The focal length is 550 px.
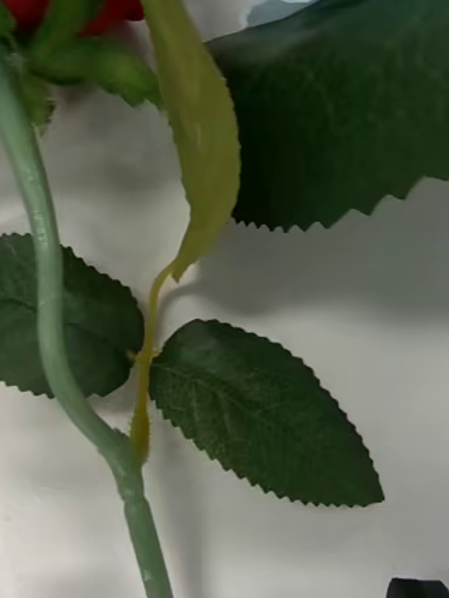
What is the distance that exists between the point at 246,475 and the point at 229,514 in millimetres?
12

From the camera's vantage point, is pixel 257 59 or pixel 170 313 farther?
pixel 170 313

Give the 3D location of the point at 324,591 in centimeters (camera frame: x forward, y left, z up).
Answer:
(12.6, -2.3, -6.8)

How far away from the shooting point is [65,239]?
134mm

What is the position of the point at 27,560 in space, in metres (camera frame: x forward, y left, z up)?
(0.130, 0.049, -0.065)

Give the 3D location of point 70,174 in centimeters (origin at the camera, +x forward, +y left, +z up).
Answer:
(13.5, 3.8, 3.1)

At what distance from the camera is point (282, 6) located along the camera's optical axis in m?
0.132

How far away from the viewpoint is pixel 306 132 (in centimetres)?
9.2

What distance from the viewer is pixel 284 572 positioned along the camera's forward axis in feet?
0.415

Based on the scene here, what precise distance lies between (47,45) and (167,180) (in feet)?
0.136

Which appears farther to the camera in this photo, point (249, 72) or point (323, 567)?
point (323, 567)

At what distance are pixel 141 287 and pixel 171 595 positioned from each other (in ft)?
0.238

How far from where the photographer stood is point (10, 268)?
0.424 ft

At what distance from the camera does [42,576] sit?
130 mm

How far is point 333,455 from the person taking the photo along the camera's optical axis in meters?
0.125

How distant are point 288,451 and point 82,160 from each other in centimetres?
8.5

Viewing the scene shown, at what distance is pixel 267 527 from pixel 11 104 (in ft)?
0.352

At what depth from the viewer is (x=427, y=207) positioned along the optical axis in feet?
0.425

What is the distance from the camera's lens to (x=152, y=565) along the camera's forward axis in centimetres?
12.0

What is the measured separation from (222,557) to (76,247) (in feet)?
0.270

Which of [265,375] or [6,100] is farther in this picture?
[265,375]
